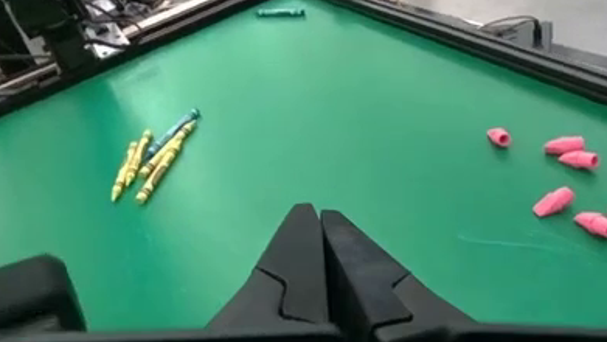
which one is more distant the surface at (120, 156) or the surface at (593, 167)
The surface at (120, 156)

which one is more distant the surface at (224, 294) or the surface at (303, 80)
The surface at (303, 80)

which one is more distant the surface at (107, 61) or the surface at (464, 58)
The surface at (107, 61)

Find the distance between the surface at (142, 289) and the camera.
About 38.2 cm

Measure the straight-line distance from the surface at (120, 156) to the surface at (464, 58).
About 39.0 cm

